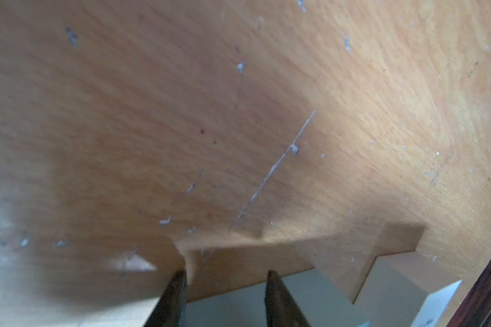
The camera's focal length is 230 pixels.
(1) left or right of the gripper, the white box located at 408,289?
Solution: right
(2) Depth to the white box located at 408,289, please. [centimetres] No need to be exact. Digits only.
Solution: 17
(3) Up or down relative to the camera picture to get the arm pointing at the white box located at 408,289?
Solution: down
